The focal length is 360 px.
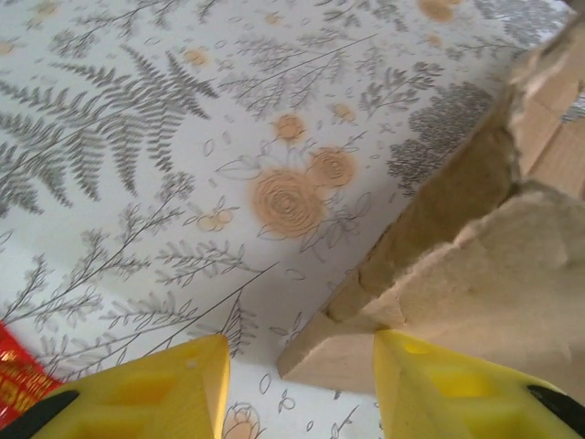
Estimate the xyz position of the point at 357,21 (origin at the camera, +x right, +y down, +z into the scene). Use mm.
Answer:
(54, -173, 307)

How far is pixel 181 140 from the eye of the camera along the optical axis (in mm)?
209

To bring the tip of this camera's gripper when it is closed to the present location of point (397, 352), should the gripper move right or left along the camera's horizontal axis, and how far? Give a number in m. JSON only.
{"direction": "right", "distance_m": 0.020}

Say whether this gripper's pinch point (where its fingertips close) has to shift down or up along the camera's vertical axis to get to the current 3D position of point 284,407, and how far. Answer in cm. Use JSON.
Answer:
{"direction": "down", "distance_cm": 5.1}

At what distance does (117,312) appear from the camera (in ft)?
0.53

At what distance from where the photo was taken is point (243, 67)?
24.8 cm

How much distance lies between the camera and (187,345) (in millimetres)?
84

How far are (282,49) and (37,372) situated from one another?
0.804 ft

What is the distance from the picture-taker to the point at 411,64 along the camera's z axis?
300 mm

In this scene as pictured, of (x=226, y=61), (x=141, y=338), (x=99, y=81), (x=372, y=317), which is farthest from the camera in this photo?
(x=226, y=61)

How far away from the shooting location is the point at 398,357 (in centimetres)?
7.5

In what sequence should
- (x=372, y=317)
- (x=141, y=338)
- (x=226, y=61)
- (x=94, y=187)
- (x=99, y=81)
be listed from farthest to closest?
(x=226, y=61)
(x=99, y=81)
(x=94, y=187)
(x=141, y=338)
(x=372, y=317)

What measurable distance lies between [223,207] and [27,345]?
106 mm

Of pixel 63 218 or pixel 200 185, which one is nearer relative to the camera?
pixel 63 218

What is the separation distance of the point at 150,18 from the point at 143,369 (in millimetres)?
254

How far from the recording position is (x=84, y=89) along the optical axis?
0.21m

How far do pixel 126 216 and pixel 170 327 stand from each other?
2.42 inches

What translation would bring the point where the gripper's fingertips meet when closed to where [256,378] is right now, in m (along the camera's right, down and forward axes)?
(-0.020, 0.039, 0.070)

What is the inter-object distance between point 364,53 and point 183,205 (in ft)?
0.66

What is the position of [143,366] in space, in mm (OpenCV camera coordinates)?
(-31, 30, 73)

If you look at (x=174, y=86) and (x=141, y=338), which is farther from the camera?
(x=174, y=86)

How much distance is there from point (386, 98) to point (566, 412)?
25.1 centimetres

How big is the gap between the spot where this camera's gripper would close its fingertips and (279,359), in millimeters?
79

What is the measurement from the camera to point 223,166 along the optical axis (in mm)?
209

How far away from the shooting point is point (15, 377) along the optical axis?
132 mm

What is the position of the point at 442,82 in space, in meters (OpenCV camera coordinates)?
(0.125, -0.117, 0.300)
